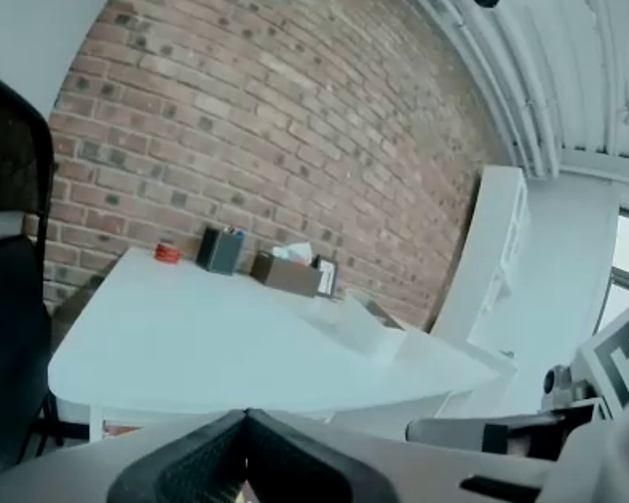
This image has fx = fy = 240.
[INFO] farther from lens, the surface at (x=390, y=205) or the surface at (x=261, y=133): surface at (x=390, y=205)
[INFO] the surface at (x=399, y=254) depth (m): 1.272
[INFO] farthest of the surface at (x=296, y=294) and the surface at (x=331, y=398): surface at (x=296, y=294)
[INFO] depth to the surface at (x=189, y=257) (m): 0.661
